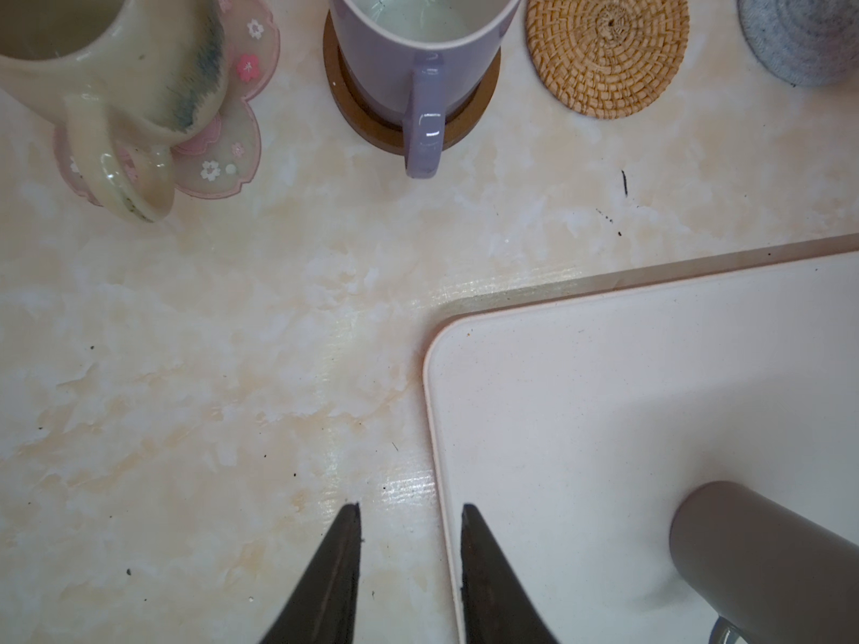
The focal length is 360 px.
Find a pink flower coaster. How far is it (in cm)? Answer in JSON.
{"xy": [218, 157], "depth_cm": 22.6}
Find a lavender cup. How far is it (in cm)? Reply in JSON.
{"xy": [419, 48], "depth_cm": 14.1}
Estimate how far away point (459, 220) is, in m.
0.239
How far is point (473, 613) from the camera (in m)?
0.074
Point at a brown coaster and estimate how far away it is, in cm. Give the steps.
Position in the image: (608, 48)
Edges: (532, 59), (682, 59)
Size in pixels = 682 − 532 = 150 px
True size ≈ 10.1 cm
Distance = focal length × true size ÷ size in pixels = 360 × 10.1 ÷ 150 = 24.2 cm
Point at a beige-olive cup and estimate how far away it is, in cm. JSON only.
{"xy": [118, 68], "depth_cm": 14.3}
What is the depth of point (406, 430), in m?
0.244
